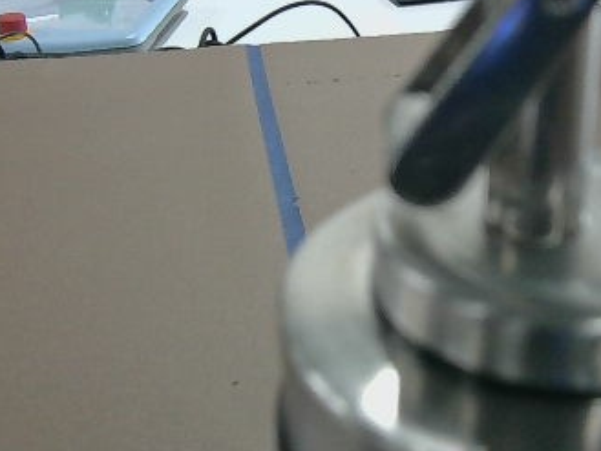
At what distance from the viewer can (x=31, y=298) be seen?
14.22 inches

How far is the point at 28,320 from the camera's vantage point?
1.147 ft

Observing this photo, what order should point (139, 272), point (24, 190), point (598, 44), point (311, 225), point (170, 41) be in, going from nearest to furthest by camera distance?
1. point (598, 44)
2. point (139, 272)
3. point (311, 225)
4. point (24, 190)
5. point (170, 41)

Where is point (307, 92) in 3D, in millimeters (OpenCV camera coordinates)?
(5, -85, 536)

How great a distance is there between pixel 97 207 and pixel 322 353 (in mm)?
298

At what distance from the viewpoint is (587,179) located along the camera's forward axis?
0.484 ft

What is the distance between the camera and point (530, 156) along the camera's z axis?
0.141 m

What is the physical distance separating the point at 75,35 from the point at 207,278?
1.786 ft

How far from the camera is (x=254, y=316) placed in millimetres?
345

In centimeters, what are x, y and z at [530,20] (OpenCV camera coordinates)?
(3.5, -3.1, 12.4)

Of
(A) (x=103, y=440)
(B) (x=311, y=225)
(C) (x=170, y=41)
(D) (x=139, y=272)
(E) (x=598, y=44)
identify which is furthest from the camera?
(C) (x=170, y=41)

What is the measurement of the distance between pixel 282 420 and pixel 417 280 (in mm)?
38

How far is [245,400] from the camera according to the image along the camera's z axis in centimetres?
30.5

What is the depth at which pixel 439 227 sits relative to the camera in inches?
5.86

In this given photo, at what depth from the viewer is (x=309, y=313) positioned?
151mm

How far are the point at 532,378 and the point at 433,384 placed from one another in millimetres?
16

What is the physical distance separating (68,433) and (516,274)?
20.4 cm

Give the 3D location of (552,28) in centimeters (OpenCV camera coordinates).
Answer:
(3.8, -3.0, 12.4)

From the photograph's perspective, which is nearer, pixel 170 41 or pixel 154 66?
pixel 154 66

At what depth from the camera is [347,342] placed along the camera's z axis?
0.478ft

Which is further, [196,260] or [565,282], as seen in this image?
[196,260]

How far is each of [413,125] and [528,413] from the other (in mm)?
49

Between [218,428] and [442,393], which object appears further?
[218,428]
